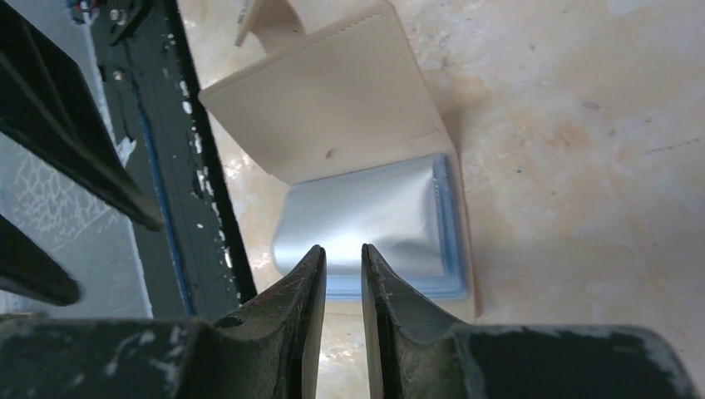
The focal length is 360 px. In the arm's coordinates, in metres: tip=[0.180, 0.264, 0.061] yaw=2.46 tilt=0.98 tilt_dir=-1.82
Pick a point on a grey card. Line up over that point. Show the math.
Grey card: pixel (366, 220)
Where the gripper would land: (384, 241)
Gap right in the image ~ -0.011 m
Gap up in the image ~ 0.010 m
Image right, in the arm's axes = (cos(yaw), sin(yaw)) = (cos(2.46), sin(2.46)) = (-0.777, 0.630)
Image up, in the arm's axes = (-sin(yaw), cos(yaw)) = (-0.630, -0.777)
Move = gap right * image right + gap up * image up = -0.011 * (-0.777, 0.630) + 0.010 * (-0.630, -0.777) = (0.002, -0.015) m
New position = tip + move = (0.180, 0.264) + (0.002, -0.015) = (0.182, 0.249) m
Distance to move = sqrt(0.002**2 + (-0.015)**2) = 0.015 m
Lined up before moving (within 0.02 m)? 0.015 < 0.02, so yes
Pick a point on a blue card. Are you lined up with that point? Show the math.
Blue card: pixel (451, 241)
Where the gripper would land: (384, 241)
Gap right in the image ~ 0.034 m
Gap up in the image ~ 0.003 m
Image right, in the arm's axes = (cos(yaw), sin(yaw)) = (cos(2.46), sin(2.46)) = (-0.777, 0.630)
Image up, in the arm's axes = (-sin(yaw), cos(yaw)) = (-0.630, -0.777)
Move = gap right * image right + gap up * image up = 0.034 * (-0.777, 0.630) + 0.003 * (-0.630, -0.777) = (-0.028, 0.019) m
New position = tip + move = (0.180, 0.264) + (-0.028, 0.019) = (0.152, 0.283) m
Distance to move = sqrt((-0.028)**2 + 0.019**2) = 0.034 m
Lined up (within 0.02 m)? 0.034 >= 0.02, so no
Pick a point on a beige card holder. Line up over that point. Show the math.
Beige card holder: pixel (332, 100)
Where the gripper would land: (384, 241)
Gap right in the image ~ -0.011 m
Gap up in the image ~ 0.066 m
Image right, in the arm's axes = (cos(yaw), sin(yaw)) = (cos(2.46), sin(2.46)) = (-0.777, 0.630)
Image up, in the arm's axes = (-sin(yaw), cos(yaw)) = (-0.630, -0.777)
Move = gap right * image right + gap up * image up = -0.011 * (-0.777, 0.630) + 0.066 * (-0.630, -0.777) = (-0.033, -0.058) m
New position = tip + move = (0.180, 0.264) + (-0.033, -0.058) = (0.147, 0.206) m
Distance to move = sqrt((-0.033)**2 + (-0.058)**2) = 0.067 m
Lined up before moving (within 0.02 m)? 0.067 >= 0.02, so no
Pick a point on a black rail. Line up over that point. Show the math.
Black rail: pixel (187, 183)
Where the gripper would land: (384, 241)
Gap right in the image ~ -0.183 m
Gap up in the image ~ 0.033 m
Image right, in the arm's axes = (cos(yaw), sin(yaw)) = (cos(2.46), sin(2.46)) = (-0.777, 0.630)
Image up, in the arm's axes = (-sin(yaw), cos(yaw)) = (-0.630, -0.777)
Move = gap right * image right + gap up * image up = -0.183 * (-0.777, 0.630) + 0.033 * (-0.630, -0.777) = (0.121, -0.141) m
New position = tip + move = (0.180, 0.264) + (0.121, -0.141) = (0.301, 0.123) m
Distance to move = sqrt(0.121**2 + (-0.141)**2) = 0.186 m
Lined up before moving (within 0.02 m)? 0.186 >= 0.02, so no
